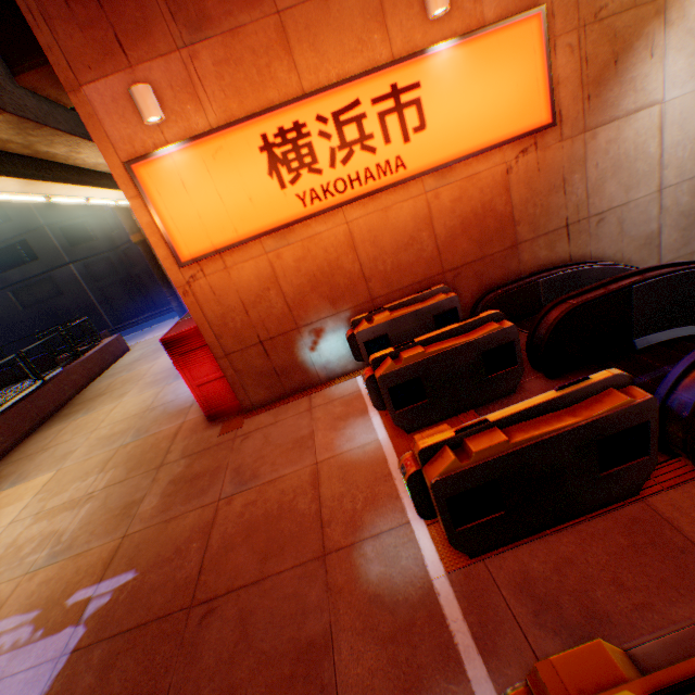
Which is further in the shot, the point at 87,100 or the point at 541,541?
the point at 87,100

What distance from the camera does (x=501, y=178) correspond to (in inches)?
246

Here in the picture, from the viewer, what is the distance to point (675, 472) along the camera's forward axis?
324 centimetres

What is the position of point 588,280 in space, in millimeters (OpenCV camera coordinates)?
(4615, -1282, 6668)

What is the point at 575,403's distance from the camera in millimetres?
2965

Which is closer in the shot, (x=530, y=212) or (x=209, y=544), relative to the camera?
(x=209, y=544)

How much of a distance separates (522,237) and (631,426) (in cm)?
480

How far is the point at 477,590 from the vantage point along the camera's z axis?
116 inches

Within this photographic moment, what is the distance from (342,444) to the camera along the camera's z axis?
207 inches

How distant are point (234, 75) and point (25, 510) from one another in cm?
863

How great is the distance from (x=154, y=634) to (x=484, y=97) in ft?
27.4

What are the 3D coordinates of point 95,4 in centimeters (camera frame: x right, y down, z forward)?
(-341, -462, 469)

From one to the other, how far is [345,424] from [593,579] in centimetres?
359

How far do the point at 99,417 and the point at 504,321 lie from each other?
10947 millimetres

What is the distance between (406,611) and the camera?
2982 millimetres

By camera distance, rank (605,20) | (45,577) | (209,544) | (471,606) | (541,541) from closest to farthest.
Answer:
(471,606)
(541,541)
(209,544)
(45,577)
(605,20)

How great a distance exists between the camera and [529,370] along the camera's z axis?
17.3ft

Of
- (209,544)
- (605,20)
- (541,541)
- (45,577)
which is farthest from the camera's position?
(605,20)

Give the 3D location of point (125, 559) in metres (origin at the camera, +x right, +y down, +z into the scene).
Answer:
(-2.97, 2.84, 4.65)

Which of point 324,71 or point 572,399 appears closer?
point 572,399

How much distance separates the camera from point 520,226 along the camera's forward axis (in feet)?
21.7

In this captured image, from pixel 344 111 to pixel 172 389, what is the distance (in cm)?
843

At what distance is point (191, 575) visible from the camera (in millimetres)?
4070
